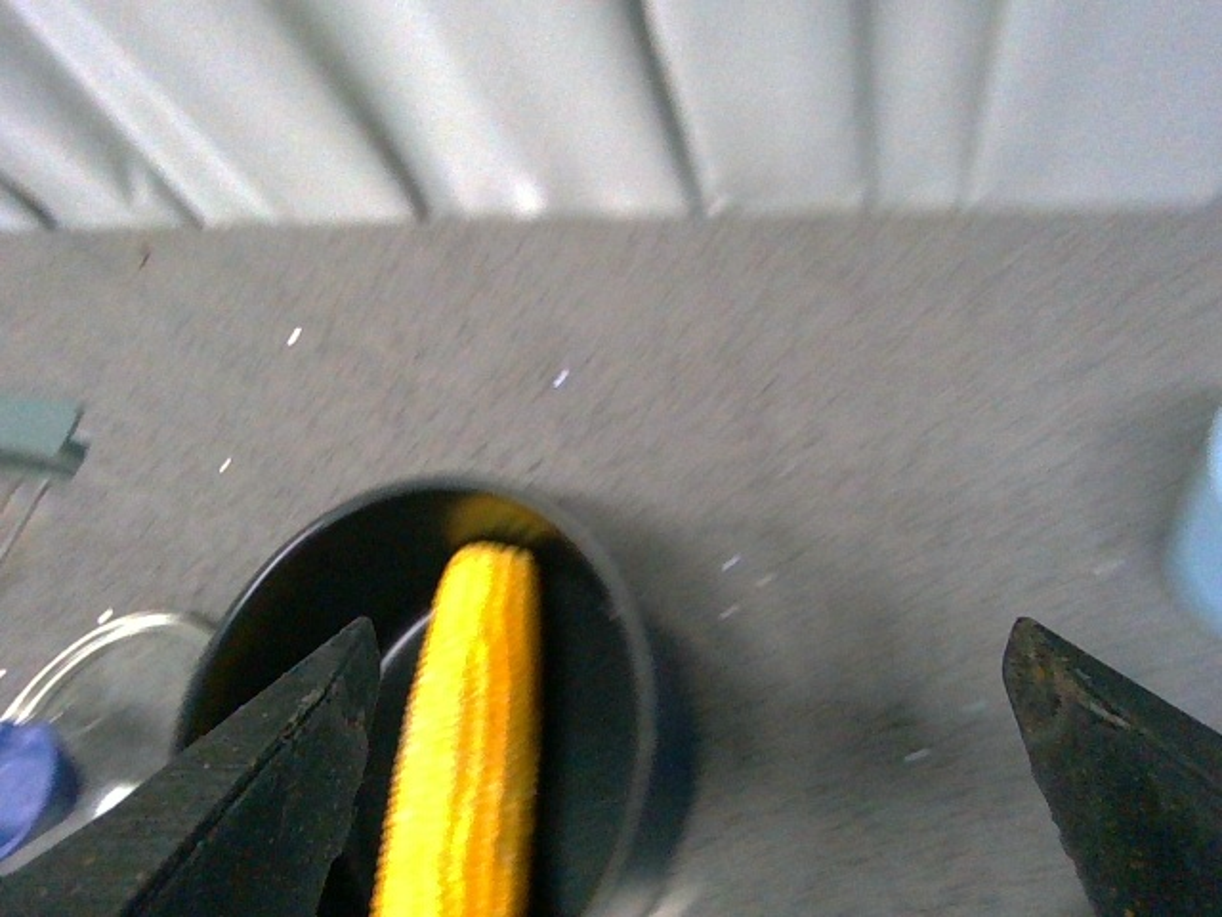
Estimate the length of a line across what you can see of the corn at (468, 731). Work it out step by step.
Real size ≈ 5.3 cm
Opposite edges: (403, 726), (538, 738)
Apparent size = √((538 - 403)² + (738 - 726)²) = 136 px
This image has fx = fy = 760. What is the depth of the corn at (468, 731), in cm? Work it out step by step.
Distance = focal length · real size / apparent size = 760 · 5.3 / 136 = 29.6 cm
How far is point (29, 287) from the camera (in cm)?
61.5
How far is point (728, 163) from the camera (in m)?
0.383
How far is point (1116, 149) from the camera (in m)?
0.319
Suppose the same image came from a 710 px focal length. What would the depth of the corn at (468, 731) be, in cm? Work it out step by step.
Distance = focal length · real size / apparent size = 710 · 5.3 / 136 = 27.7 cm
